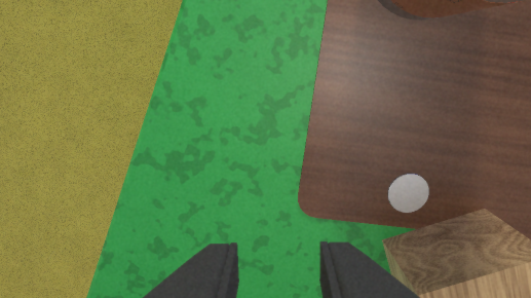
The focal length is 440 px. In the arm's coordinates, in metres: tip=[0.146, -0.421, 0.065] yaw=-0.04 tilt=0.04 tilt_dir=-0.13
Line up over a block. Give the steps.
Block: at (478, 271)
Where the gripper would land: (270, 168)
Gap right in the picture ≈ 0.080 m
Gap up in the picture ≈ -0.032 m
Picture right, in the arm's axes = (cos(yaw), sin(yaw)) = (cos(-0.04), sin(-0.04)) = (0.999, -0.040)
Picture up, in the arm's axes = (-sin(yaw), cos(yaw)) = (0.040, 0.999)
Move = gap right × picture right + gap up × picture up = 0.080 × (0.999, -0.040) + (-0.032) × (0.040, 0.999) = (0.079, -0.035) m
Target = tip + move = (0.146, -0.421) + (0.079, -0.035) = (0.225, -0.456) m
Length of the move = √(0.079² + (-0.035)²) = 0.086 m
Lined up before moving (within 0.02 m)? 0.086 ≥ 0.02, so no
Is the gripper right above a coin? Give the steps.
Coin: at (408, 192)
Where the gripper would land: (270, 168)
Gap right in the picture ≈ 0.067 m
Gap up in the picture ≈ -0.013 m
Picture right, in the arm's axes = (cos(yaw), sin(yaw)) = (cos(-0.04), sin(-0.04)) = (0.999, -0.040)
Picture up, in the arm's axes = (-sin(yaw), cos(yaw)) = (0.040, 0.999)
Move = gap right × picture right + gap up × picture up = 0.067 × (0.999, -0.040) + (-0.013) × (0.040, 0.999) = (0.066, -0.016) m
Target = tip + move = (0.146, -0.421) + (0.066, -0.016) = (0.212, -0.437) m
Length of the move = √(0.066² + (-0.016)²) = 0.068 m
Lined up (within 0.02 m)? 0.068 ≥ 0.02, so no
